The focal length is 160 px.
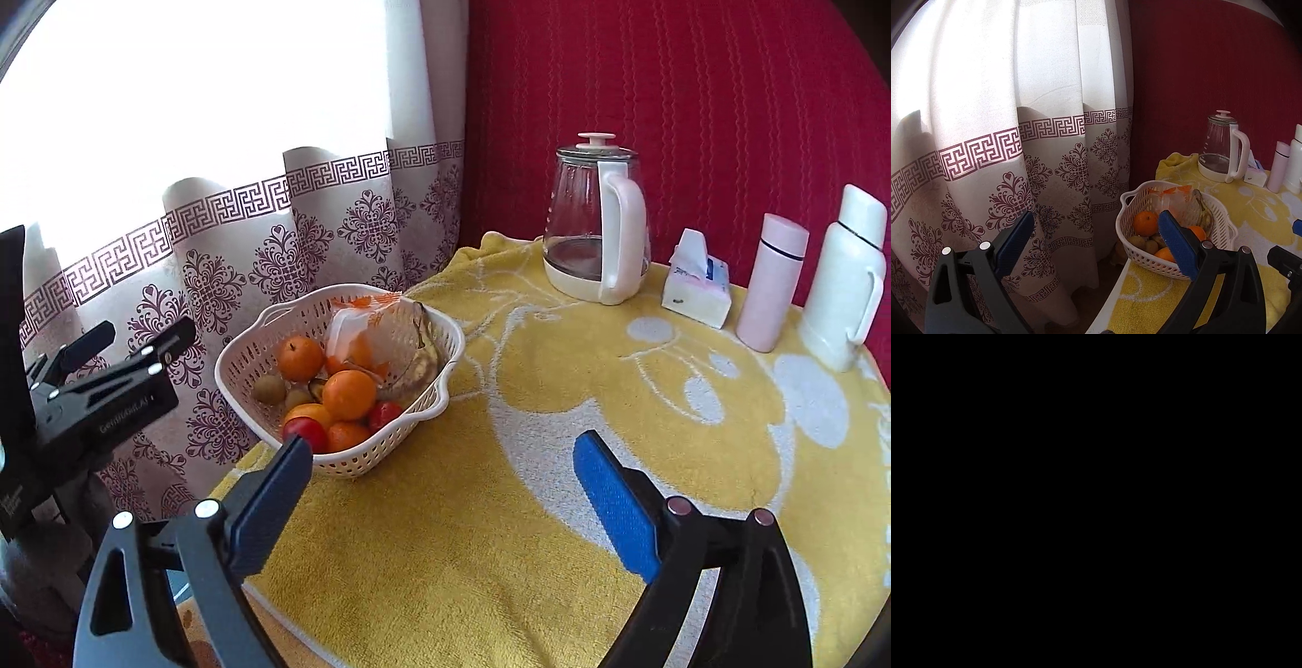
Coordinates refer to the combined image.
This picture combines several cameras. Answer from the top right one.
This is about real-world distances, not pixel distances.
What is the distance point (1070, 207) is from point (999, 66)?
1.330ft

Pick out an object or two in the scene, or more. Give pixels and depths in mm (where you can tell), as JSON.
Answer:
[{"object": "patterned curtain", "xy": [1007, 128], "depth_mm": 222}, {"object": "glass kettle", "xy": [1222, 151]}, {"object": "browned banana", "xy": [1205, 213], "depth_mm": 208}, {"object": "yellow towel", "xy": [1148, 296], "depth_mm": 138}, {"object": "white slotted basket", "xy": [1222, 218], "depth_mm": 181}]

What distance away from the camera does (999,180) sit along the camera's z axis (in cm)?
23.0

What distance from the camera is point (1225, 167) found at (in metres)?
0.345

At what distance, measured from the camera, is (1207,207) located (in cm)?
21.5

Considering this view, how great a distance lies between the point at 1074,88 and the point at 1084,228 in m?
0.417

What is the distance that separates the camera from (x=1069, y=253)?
0.551 metres

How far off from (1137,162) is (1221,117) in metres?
0.689

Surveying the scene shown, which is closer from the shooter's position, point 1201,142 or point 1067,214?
point 1067,214

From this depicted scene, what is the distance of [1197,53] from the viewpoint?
0.618m

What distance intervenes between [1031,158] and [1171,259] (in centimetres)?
37.7

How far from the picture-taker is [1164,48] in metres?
0.722

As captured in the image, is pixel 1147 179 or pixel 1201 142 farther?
pixel 1147 179

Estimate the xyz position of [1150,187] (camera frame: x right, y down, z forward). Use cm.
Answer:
(9.8, 3.3, 26.6)

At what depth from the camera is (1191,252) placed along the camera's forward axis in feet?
0.203

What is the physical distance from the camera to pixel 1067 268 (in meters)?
0.574

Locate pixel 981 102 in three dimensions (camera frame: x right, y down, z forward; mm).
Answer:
(-176, -102, 184)

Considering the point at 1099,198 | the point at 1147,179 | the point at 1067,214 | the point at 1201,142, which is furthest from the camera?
the point at 1147,179
